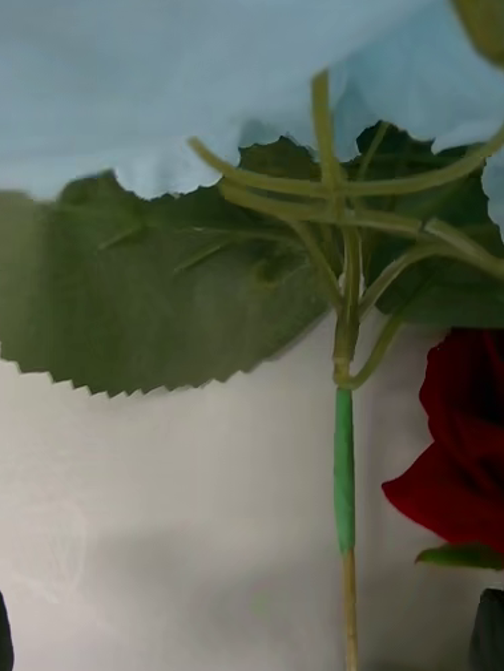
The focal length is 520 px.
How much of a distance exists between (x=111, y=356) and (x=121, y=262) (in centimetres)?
2.4

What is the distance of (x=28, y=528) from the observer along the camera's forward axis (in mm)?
151

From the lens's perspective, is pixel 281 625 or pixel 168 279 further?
pixel 281 625

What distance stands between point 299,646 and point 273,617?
0.01 m

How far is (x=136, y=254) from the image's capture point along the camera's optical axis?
0.12 meters

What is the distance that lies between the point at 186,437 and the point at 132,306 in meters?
0.04

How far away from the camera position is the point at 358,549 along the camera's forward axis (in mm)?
154

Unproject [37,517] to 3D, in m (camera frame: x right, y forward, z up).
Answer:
(-0.063, 0.150, -0.054)

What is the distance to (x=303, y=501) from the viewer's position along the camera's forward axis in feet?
0.49

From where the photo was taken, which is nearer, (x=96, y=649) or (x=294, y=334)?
(x=294, y=334)

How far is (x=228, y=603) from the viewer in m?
0.16

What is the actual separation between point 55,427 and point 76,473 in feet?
0.05

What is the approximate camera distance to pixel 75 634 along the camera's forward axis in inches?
6.25

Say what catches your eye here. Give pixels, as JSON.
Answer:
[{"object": "deep red rose", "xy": [499, 456]}]

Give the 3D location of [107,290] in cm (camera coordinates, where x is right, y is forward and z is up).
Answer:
(-3.3, 12.0, 1.0)

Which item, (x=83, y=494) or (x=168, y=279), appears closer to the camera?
(x=168, y=279)

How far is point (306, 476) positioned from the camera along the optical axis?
0.15 meters

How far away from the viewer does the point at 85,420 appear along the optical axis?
0.471 feet
